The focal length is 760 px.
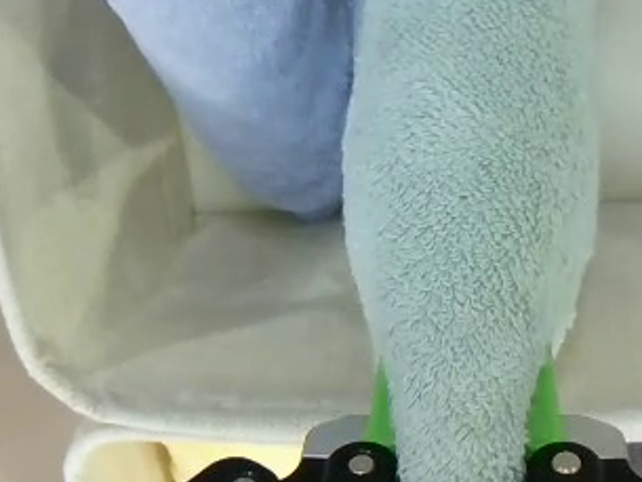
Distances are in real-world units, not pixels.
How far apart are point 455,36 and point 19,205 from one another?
0.464 ft

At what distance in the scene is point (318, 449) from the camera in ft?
0.387

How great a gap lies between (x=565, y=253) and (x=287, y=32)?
12.6 centimetres

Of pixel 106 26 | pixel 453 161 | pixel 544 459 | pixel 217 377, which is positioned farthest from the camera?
pixel 106 26

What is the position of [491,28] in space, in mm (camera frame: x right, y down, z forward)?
(30, -38, 129)

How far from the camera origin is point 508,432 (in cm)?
10.4

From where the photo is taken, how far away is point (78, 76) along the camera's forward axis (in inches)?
9.55

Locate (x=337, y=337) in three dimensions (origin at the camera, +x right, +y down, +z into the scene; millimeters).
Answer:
(5, 31, 241)

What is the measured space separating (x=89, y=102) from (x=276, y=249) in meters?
0.093

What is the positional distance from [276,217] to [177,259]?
0.158ft

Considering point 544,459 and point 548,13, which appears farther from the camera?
point 548,13

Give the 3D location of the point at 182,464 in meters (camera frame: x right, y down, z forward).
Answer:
(-0.059, 0.094, 0.310)

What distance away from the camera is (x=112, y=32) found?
26.0 centimetres

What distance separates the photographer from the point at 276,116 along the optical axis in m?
0.243

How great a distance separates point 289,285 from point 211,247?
5.0 cm

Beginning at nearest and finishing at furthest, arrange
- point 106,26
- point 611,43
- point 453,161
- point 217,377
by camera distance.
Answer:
point 453,161, point 217,377, point 106,26, point 611,43

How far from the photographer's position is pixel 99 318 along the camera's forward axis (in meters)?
0.248

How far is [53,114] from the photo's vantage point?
0.755ft

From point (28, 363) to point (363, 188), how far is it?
13.5 cm

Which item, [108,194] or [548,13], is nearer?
[548,13]

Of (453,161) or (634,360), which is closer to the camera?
(453,161)

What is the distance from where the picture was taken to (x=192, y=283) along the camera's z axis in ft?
0.931

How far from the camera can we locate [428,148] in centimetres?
12.4
